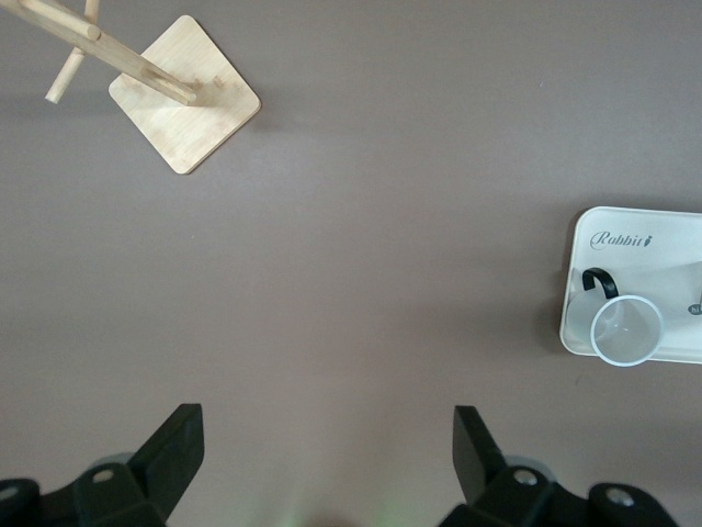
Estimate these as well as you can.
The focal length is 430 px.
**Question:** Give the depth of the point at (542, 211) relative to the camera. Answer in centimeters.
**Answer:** 61.5 centimeters

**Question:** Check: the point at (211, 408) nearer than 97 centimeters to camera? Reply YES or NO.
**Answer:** YES

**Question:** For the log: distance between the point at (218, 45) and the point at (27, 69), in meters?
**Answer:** 0.280 meters

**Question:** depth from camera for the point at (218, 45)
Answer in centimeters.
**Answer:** 59.5 centimeters

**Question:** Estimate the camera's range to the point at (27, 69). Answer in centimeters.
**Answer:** 60.8 centimeters

